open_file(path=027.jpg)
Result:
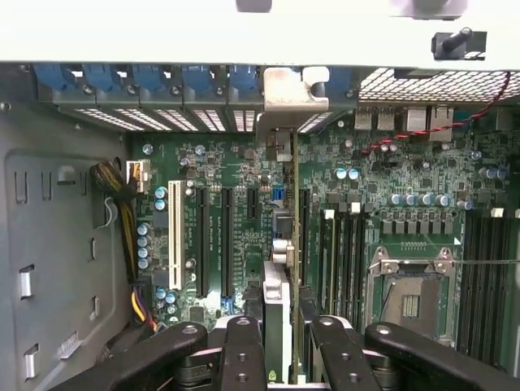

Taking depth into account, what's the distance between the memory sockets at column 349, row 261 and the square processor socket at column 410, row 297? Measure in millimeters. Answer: 64 millimetres
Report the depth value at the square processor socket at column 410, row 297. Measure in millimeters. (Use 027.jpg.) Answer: 272 millimetres
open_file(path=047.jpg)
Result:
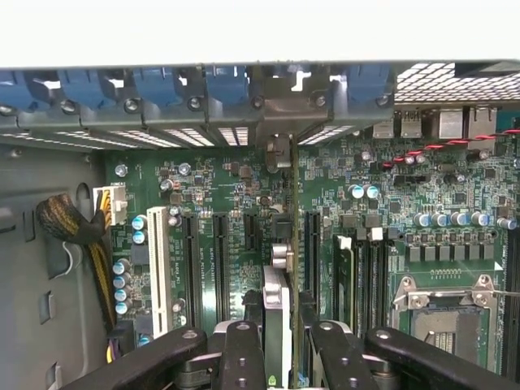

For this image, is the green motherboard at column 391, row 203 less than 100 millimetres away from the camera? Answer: no
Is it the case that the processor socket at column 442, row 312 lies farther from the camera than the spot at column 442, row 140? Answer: yes
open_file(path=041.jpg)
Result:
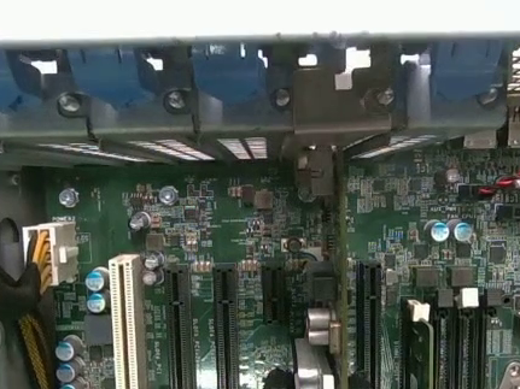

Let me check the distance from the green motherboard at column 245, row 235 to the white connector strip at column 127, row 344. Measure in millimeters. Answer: 66 millimetres
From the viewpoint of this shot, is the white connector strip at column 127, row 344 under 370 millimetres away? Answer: yes
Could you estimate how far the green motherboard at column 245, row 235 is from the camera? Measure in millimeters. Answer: 203 millimetres
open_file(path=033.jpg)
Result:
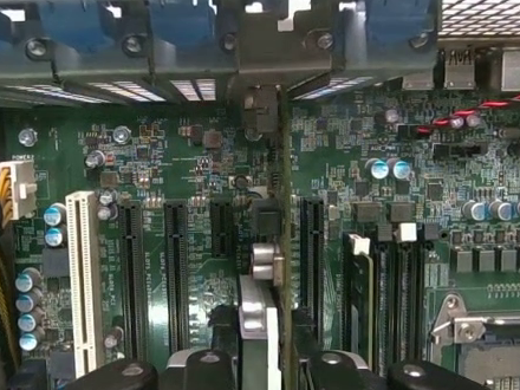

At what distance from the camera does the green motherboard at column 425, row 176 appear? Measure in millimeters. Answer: 218 millimetres
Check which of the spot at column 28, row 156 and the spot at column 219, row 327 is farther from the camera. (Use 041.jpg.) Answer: the spot at column 219, row 327
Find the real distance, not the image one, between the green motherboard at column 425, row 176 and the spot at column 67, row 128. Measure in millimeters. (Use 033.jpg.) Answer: 163 millimetres
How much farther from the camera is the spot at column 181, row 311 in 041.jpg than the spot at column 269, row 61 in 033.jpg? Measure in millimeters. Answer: 103 millimetres
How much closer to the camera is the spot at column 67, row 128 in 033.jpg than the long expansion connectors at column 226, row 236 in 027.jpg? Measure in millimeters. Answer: 60 millimetres
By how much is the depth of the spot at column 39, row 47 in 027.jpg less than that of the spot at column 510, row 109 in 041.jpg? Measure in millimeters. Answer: 79 millimetres
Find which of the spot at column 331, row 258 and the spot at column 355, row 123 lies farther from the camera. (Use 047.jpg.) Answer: the spot at column 331, row 258
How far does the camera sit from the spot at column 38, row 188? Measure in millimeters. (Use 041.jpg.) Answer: 207 millimetres
